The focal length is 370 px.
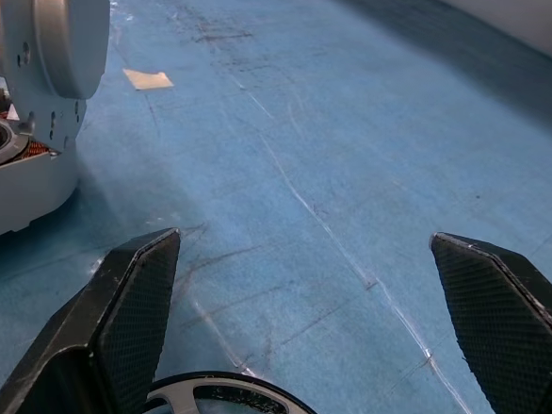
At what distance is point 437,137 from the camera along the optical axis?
0.270 meters

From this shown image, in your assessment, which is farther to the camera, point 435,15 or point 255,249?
point 435,15

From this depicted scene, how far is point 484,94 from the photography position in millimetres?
339

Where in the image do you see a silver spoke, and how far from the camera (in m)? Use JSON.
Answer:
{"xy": [191, 404], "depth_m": 0.104}

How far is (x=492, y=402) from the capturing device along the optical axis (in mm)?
78

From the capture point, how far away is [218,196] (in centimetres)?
18.6

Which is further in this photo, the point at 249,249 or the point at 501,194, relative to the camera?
the point at 501,194

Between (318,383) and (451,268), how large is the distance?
0.225 feet

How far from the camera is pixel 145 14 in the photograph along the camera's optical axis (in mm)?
308

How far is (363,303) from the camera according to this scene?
0.162 m

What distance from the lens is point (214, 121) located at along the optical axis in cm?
22.7

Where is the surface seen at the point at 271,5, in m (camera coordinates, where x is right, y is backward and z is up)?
(-0.004, -0.382, 0.209)

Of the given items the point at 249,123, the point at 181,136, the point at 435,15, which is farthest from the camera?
the point at 435,15

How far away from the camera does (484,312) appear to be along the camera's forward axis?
81 millimetres

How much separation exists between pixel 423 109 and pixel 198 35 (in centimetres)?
19.1

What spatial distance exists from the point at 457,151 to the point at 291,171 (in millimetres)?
130

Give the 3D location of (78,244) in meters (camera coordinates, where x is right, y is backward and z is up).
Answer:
(-0.081, -0.151, -0.016)

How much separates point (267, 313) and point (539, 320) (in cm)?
10.0
